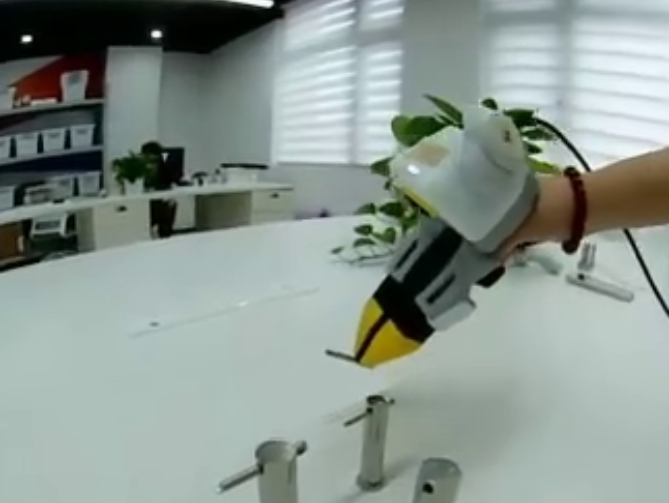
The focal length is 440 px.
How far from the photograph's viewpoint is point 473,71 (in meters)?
2.726

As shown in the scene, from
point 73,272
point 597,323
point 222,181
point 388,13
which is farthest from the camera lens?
point 222,181

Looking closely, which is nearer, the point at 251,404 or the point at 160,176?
the point at 251,404

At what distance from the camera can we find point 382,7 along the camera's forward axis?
331.5 centimetres

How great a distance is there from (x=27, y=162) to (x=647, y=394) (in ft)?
18.292

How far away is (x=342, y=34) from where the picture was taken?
12.142 feet

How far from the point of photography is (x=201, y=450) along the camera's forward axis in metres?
0.275

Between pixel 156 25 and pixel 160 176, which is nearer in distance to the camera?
pixel 160 176

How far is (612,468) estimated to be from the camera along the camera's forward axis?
25.3cm

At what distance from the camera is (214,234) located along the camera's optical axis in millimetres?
1147

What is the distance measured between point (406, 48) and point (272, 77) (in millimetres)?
1901

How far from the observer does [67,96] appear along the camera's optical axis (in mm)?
4349

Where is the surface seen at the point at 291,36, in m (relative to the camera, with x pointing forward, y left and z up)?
(4.286, 0.448, 2.336)

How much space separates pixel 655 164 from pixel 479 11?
299.5 cm

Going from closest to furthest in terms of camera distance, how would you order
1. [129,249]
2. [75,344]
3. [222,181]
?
[75,344] → [129,249] → [222,181]

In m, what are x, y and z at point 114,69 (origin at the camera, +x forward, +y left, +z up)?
(4.797, 2.732, 2.485)

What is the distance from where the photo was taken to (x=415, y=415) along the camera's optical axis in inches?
13.07

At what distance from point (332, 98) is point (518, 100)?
1842 millimetres

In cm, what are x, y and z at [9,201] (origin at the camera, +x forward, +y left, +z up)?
(404.9, 370.3, 80.4)

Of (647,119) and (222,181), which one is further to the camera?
(222,181)

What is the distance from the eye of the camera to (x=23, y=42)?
380.6cm

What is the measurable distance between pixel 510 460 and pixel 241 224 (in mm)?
3452

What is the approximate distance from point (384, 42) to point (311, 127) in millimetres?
1136
